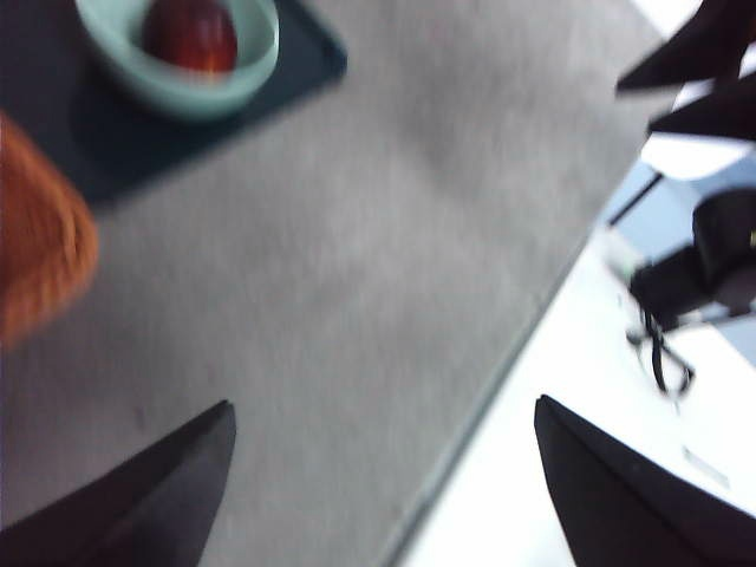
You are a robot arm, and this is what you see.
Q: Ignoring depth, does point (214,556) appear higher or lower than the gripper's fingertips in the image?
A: Lower
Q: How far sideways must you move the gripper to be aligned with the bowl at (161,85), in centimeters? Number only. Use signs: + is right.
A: -13.6
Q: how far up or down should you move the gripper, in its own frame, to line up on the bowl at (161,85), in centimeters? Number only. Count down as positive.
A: -6.9
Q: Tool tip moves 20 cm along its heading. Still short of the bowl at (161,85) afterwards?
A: Yes
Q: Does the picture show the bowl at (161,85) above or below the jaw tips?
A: Above
